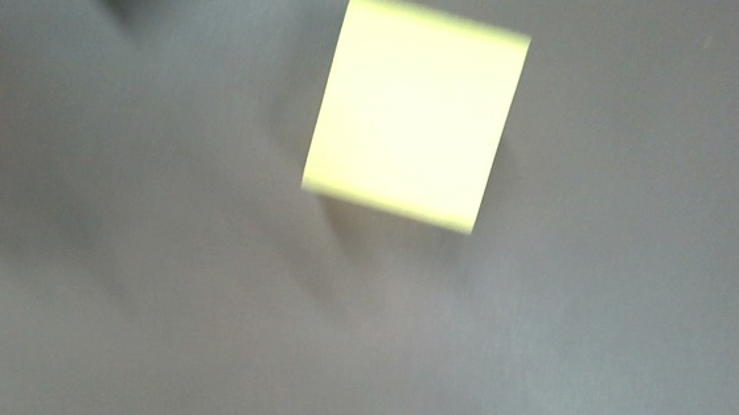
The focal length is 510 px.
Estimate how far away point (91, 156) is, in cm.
23.5
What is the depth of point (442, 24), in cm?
16.6
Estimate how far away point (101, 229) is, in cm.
23.9
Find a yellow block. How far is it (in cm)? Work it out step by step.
Location: (421, 86)
Edge pixels: (326, 86), (500, 136)
Size in the image = sqrt((500 - 326)^2 + (136 - 86)^2) = 181 px
Actual size ≈ 6.0 cm
Distance = focal length * actual size / size in the image = 510 * 6.0 / 181 = 16.9 cm
